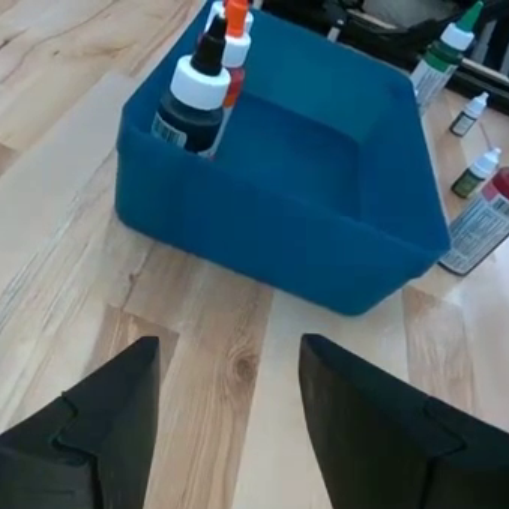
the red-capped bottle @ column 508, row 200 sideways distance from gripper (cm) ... 19.8 right
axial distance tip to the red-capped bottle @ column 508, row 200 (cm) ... 21.9
